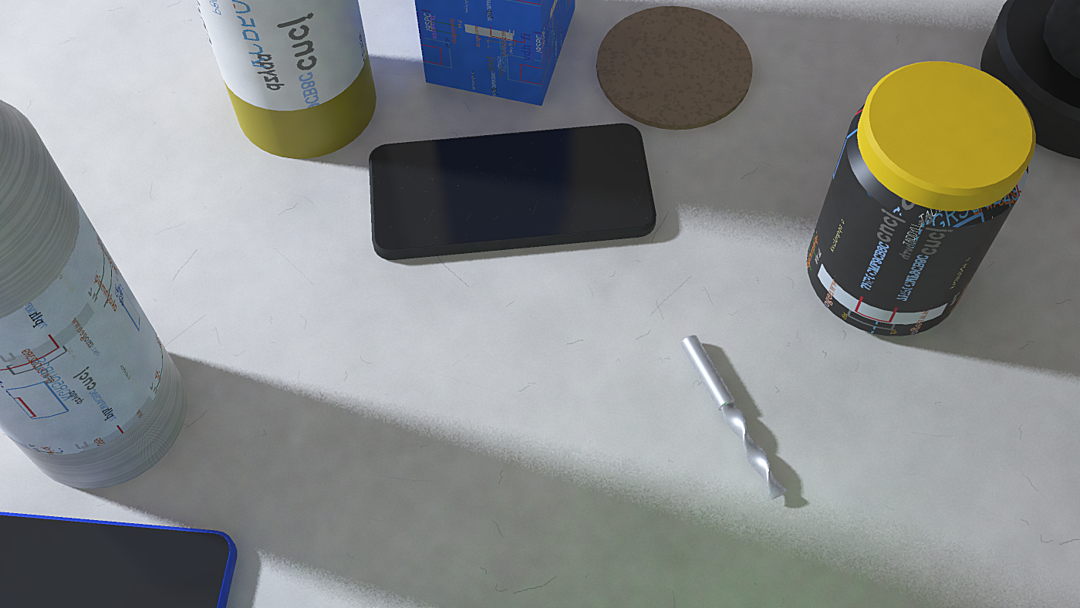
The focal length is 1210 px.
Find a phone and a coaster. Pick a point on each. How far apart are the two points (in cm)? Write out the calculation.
Phone: at (509, 191), depth ~ 61.9 cm
Coaster: at (674, 67), depth ~ 66.5 cm
Offset in the image plane ~ 11.5 cm
Depth offset = 66.5 - 61.9 = 4.6 cm
Straight-line distance = sqrt(offset in the image plane**2 + depth offset**2) = sqrt(11.5**2 + 4.6**2) = 12.4 cm
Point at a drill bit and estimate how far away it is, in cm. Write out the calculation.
Pixel: (730, 411)
Opposite edges: (686, 337), (780, 495)
Size in the image = sqrt((780 - 686)**2 + (495 - 337)**2) = 184 px
True size ~ 8.6 cm
Distance from the camera = focal length * true size / size in the image = 1210 * 8.6 / 184 = 56.6 cm
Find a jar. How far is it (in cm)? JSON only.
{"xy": [919, 196], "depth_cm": 48.9}
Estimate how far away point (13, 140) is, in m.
0.399
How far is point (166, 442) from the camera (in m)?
0.553
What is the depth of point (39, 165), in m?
0.408
